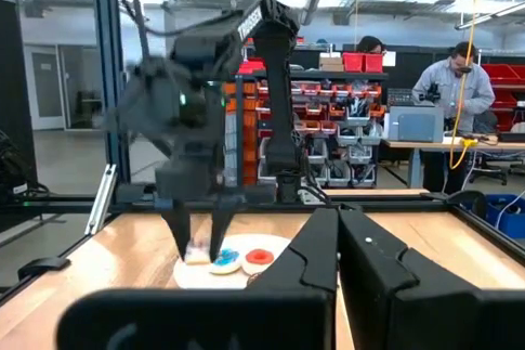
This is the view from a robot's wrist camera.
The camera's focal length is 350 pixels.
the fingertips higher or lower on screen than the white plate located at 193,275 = higher
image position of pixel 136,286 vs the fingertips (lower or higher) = lower
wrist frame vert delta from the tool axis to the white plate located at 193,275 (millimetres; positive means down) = 276
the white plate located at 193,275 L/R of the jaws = left
